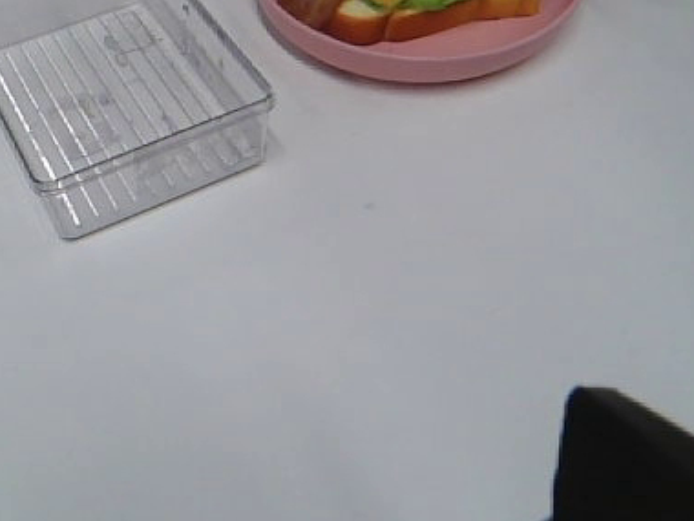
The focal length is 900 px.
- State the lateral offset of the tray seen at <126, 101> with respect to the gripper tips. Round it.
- left 5 cm
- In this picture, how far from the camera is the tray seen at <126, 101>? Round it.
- approximately 54 cm
